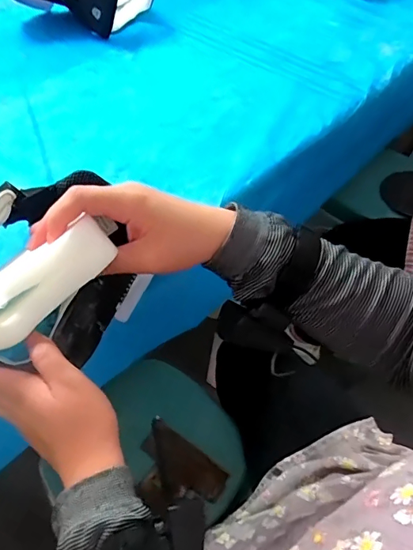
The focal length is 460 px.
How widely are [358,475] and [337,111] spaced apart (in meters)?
0.564

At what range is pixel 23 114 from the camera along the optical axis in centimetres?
69.3

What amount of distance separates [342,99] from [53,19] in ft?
1.857

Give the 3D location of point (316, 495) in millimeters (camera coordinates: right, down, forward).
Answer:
(118, 238, 494)

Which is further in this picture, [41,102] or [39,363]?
[41,102]

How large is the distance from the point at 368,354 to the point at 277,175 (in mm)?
364

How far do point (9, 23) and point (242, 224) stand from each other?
0.820m

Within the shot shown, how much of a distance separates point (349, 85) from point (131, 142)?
1.328 ft

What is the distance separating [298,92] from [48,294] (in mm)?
647

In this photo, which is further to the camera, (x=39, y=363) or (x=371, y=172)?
(x=371, y=172)

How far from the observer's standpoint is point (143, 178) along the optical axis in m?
0.638

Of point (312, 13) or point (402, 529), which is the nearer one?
point (402, 529)

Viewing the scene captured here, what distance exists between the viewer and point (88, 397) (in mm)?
334

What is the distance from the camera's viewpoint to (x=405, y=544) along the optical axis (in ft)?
0.822

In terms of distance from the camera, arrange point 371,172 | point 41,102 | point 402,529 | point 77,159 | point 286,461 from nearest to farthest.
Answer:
point 402,529, point 286,461, point 77,159, point 41,102, point 371,172

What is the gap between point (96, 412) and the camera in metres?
0.333

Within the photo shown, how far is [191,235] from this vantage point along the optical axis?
0.360 metres

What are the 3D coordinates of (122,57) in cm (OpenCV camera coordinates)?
(-15.4, -39.2, 84.4)

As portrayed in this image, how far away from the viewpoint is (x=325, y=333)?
16.41 inches

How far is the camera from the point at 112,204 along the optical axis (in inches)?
12.94

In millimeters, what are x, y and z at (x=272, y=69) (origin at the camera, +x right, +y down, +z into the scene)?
(116, -368, 858)

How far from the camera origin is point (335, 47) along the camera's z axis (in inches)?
36.57

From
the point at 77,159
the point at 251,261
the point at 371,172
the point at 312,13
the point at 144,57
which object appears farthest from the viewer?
the point at 371,172
